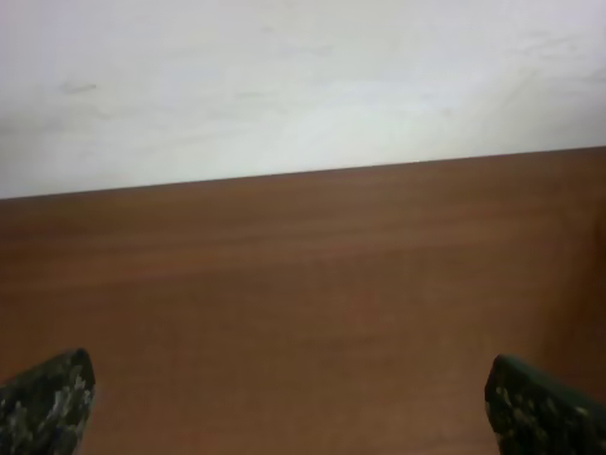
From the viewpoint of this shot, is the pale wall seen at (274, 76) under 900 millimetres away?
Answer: Yes
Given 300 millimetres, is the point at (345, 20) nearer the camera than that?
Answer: No
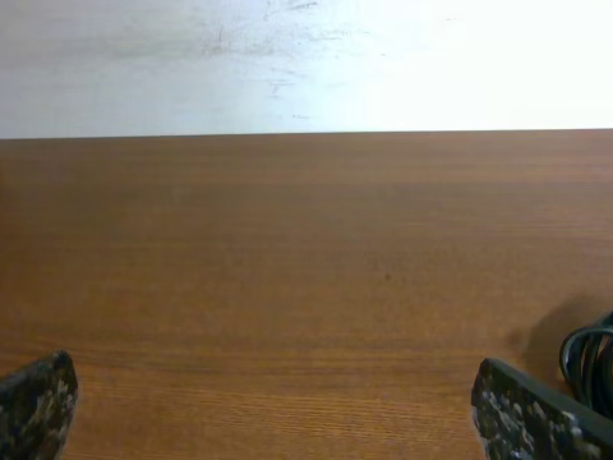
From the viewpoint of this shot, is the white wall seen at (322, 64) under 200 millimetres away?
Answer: No
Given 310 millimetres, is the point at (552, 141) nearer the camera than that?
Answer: No
